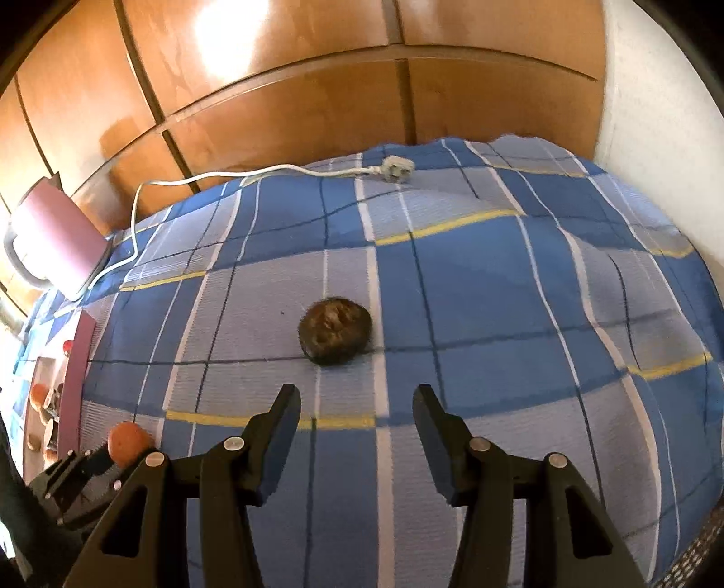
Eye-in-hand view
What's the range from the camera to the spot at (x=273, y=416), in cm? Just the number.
8.8
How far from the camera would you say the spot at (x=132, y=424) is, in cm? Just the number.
14.8
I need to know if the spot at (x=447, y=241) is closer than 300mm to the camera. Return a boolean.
true
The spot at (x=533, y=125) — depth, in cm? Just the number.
31.2
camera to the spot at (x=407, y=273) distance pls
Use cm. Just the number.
21.5
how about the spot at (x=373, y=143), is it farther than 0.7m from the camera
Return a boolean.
false
